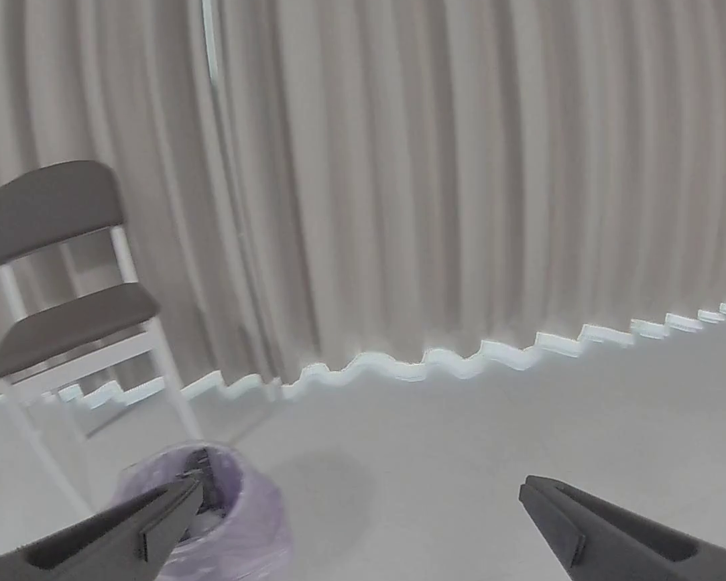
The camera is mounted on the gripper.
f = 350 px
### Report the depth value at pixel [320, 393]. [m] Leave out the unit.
1.097

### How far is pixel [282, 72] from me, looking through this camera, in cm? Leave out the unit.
77.8

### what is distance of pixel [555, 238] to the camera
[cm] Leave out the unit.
87.5

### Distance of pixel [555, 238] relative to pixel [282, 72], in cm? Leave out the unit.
83.0

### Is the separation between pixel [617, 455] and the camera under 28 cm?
no

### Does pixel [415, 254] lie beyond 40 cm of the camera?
yes

